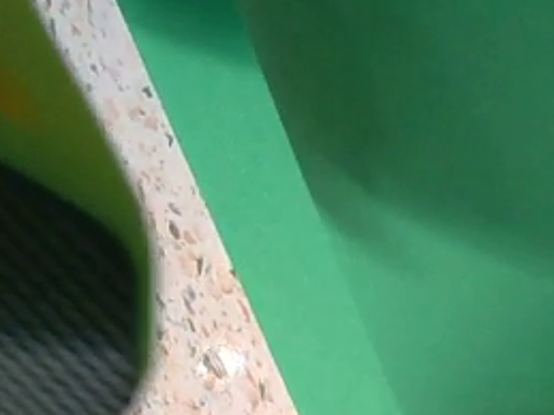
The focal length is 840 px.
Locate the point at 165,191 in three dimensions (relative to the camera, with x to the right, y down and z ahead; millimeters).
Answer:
(-15, -2, 121)

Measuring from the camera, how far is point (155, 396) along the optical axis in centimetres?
14.2

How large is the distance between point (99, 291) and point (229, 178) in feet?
0.173

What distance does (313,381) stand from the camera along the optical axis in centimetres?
10.0

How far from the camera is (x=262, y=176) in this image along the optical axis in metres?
0.097

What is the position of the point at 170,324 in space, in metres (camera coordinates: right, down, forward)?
(-0.016, 0.018, 0.131)

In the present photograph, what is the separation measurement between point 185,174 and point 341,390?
38mm

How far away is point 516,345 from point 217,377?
6.8 centimetres

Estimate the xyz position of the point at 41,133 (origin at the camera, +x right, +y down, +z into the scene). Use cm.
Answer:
(-1.3, -0.4, 5.3)

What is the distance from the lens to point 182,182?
0.383 feet

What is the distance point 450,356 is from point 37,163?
37mm

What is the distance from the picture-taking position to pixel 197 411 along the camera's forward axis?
131 millimetres

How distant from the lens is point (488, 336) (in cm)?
6.5

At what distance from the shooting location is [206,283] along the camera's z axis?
0.389 ft

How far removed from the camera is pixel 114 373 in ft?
0.178

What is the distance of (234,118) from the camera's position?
0.326ft
